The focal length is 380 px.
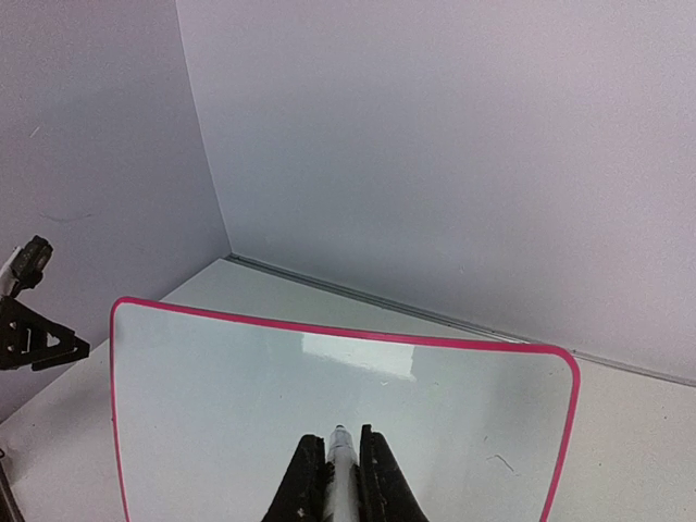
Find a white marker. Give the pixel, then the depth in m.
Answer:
(340,462), 0.081 m

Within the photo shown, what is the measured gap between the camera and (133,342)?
0.32 m

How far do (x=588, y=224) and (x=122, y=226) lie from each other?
849 millimetres

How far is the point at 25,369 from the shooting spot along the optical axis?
0.54m

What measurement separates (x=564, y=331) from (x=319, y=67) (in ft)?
1.94

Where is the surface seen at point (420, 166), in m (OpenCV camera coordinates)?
(0.122, -0.144, 0.551)

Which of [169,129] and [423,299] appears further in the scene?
[169,129]

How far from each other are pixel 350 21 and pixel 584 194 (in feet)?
1.35

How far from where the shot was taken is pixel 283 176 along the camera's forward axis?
0.73m

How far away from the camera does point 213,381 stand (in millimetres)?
293

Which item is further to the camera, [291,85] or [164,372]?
[291,85]

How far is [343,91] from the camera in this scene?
0.56 meters

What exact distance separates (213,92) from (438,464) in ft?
2.56

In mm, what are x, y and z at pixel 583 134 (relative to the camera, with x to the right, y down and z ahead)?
(306, -159, 385)

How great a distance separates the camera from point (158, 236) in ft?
2.58

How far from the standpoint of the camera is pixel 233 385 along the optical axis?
287 mm

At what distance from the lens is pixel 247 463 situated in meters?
0.28

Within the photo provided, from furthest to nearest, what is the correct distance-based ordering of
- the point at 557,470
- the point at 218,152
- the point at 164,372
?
1. the point at 218,152
2. the point at 164,372
3. the point at 557,470
